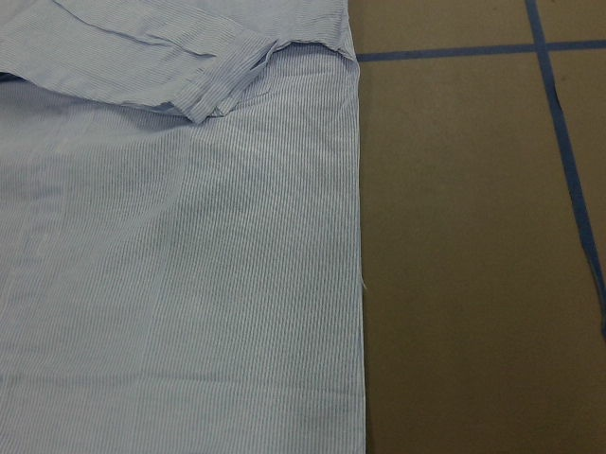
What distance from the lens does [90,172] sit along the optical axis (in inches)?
15.07

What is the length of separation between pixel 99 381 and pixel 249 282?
0.127 meters

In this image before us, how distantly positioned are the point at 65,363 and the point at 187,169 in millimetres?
176

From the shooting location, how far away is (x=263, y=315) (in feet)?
1.058

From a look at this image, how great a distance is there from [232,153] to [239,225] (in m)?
0.066

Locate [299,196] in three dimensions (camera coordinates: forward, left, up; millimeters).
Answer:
(358, 4, 24)

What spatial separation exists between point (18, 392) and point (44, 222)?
0.135 m

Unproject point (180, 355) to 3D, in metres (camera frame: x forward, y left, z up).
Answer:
(0.317, 0.090, -0.094)

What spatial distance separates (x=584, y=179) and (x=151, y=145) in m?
0.357

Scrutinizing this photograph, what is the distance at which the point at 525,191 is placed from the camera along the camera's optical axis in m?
0.342

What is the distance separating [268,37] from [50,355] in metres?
0.334

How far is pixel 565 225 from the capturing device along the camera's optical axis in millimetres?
328

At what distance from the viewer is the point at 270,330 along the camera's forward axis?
31.8cm

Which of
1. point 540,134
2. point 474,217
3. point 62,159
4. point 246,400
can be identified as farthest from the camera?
point 62,159

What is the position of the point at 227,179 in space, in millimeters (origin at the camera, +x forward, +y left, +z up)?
(368, 64, 39)

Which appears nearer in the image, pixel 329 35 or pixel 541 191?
pixel 541 191

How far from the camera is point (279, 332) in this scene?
1.038 ft

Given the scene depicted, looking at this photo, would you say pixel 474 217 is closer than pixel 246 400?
No

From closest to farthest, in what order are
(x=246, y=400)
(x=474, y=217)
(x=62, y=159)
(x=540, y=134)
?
1. (x=246, y=400)
2. (x=474, y=217)
3. (x=540, y=134)
4. (x=62, y=159)

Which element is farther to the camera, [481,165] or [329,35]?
[329,35]

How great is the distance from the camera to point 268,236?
34.6 centimetres

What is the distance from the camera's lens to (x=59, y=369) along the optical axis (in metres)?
0.321

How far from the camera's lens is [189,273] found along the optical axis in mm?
342
